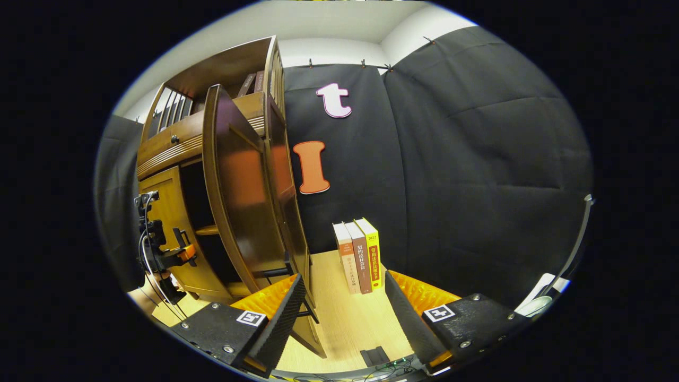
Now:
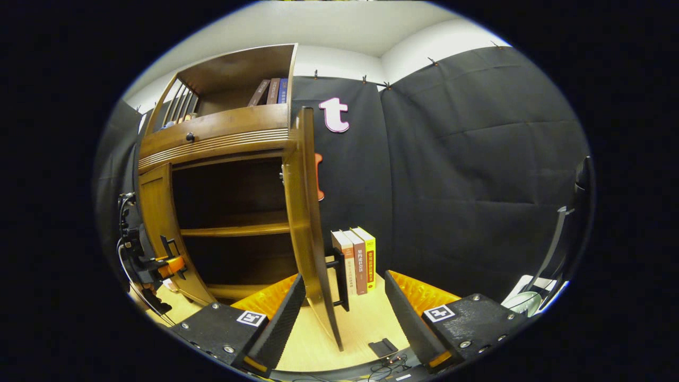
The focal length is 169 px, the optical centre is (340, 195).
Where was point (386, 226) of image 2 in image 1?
[400, 216]
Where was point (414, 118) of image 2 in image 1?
[420, 97]
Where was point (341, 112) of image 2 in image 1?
[342, 97]
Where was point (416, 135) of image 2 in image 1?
[425, 115]
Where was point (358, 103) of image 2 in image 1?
[359, 87]
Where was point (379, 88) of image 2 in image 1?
[380, 71]
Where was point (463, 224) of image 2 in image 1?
[482, 212]
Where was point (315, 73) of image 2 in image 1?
[309, 62]
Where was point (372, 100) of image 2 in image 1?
[374, 83]
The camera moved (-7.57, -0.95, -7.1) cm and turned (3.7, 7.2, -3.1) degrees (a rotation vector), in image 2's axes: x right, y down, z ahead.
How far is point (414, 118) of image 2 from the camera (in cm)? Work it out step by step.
In image 1: (420, 97)
Lens distortion: too large to triangulate
Depth ≈ 92.5 cm
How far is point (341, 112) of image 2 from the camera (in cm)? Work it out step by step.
In image 1: (342, 97)
Lens distortion: too large to triangulate
Depth ≈ 99.5 cm
